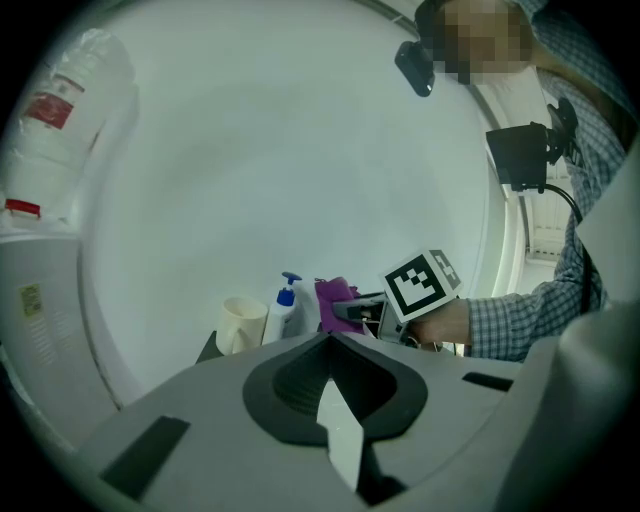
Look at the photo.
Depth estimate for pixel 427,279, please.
14.4 centimeters

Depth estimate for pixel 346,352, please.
7.4 centimeters

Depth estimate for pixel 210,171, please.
22.9 centimeters

